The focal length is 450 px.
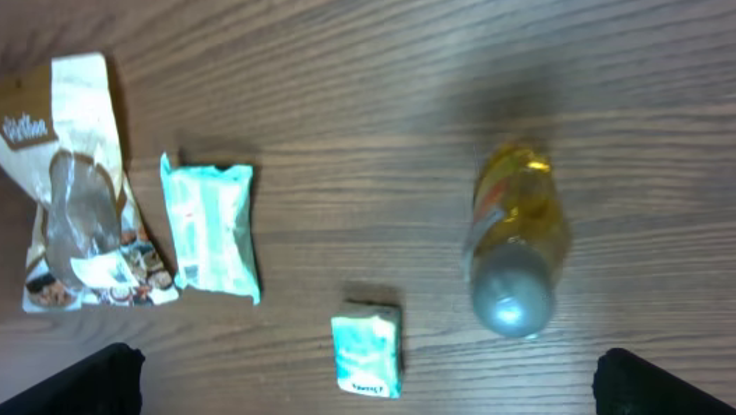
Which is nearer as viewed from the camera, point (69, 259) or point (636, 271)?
point (636, 271)

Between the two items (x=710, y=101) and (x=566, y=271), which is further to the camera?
(x=566, y=271)

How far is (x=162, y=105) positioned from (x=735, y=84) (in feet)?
1.33

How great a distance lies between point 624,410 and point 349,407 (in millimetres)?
374

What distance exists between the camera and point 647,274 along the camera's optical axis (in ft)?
1.01

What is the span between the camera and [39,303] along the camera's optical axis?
1.419 ft

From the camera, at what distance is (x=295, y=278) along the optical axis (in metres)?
0.39

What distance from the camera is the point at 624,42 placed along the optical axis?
268mm

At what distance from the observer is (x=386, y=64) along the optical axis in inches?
12.36

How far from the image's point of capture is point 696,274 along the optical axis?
29.7 centimetres

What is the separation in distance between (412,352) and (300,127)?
0.677 ft

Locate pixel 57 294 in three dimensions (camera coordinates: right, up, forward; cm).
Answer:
(-29.3, -8.2, 43.4)

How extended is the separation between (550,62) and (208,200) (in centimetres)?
26.7

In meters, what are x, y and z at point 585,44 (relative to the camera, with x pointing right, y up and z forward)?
(0.135, 0.101, 0.275)

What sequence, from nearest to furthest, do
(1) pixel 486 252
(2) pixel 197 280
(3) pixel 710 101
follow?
(1) pixel 486 252 → (3) pixel 710 101 → (2) pixel 197 280

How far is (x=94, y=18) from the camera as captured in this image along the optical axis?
1.213 ft

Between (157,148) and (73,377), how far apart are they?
35.0 cm

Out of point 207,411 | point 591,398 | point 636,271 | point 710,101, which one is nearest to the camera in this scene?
point 710,101

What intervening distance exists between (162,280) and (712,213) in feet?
1.43

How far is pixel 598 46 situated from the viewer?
0.27 metres

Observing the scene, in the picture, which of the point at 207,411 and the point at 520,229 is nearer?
the point at 520,229

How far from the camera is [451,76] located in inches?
11.95

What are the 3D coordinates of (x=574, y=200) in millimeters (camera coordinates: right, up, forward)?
(142, 5, 306)
